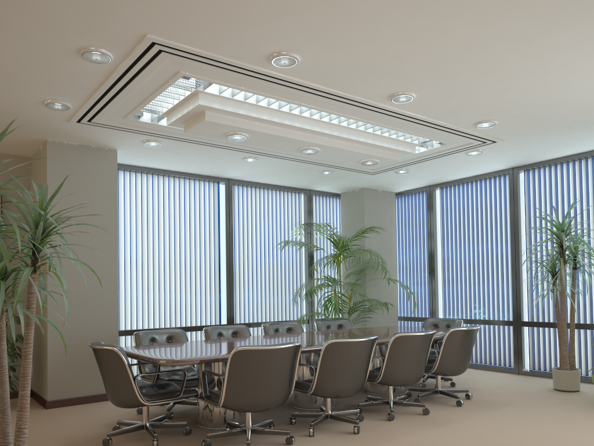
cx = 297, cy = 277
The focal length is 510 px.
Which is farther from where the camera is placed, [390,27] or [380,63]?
[380,63]

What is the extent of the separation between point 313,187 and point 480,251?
9.58ft

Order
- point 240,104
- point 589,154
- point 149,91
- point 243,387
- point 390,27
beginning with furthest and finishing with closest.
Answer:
point 589,154
point 240,104
point 149,91
point 243,387
point 390,27

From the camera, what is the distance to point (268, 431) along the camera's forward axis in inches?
168

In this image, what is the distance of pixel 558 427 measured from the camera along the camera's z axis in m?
4.64

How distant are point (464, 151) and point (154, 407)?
4915 mm

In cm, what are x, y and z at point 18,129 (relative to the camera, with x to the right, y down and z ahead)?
(-296, -158, 544)

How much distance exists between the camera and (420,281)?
29.9ft

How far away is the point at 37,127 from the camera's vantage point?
5.40 metres

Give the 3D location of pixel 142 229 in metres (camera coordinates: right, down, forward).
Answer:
(-2.17, -0.68, 7.22)

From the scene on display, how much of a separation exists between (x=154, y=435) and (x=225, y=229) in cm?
423

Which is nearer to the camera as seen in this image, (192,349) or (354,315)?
(192,349)

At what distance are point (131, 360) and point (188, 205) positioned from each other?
2391 mm

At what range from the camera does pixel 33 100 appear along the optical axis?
464 cm

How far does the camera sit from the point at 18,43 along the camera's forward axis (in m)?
3.60

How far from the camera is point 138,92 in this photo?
14.8 ft

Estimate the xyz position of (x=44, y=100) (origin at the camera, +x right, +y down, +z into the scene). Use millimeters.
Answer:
(-2290, -1609, 4648)

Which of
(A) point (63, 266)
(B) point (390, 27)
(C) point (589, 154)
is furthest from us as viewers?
(C) point (589, 154)

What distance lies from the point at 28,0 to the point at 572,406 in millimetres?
5939

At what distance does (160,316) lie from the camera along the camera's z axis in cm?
734

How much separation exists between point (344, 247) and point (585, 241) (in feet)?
11.2

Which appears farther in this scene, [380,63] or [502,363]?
[502,363]

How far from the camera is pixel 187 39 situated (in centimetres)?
357
